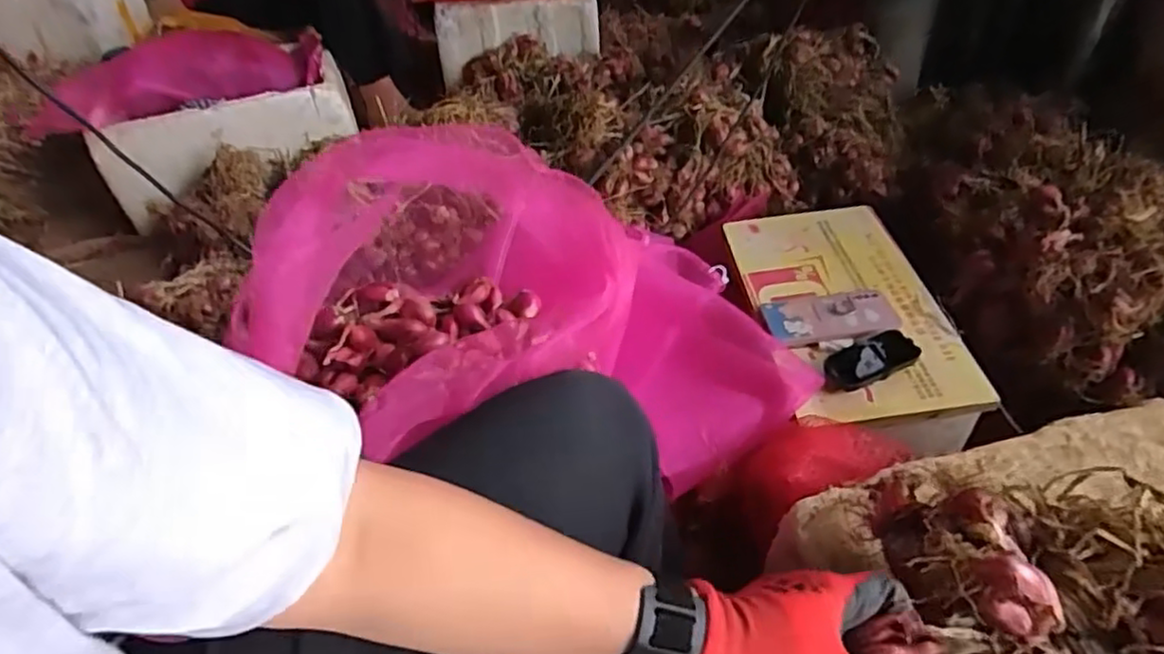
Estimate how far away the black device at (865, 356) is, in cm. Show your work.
Edges: (824, 385), (920, 348)
Actual size ~ 12.3 cm
Apparent size = sqrt((920 - 824)**2 + (385 - 348)**2) = 103 px
Focal length ~ 680 px
Distance = focal length * actual size / apparent size = 680 * 12.3 / 103 = 81.2 cm
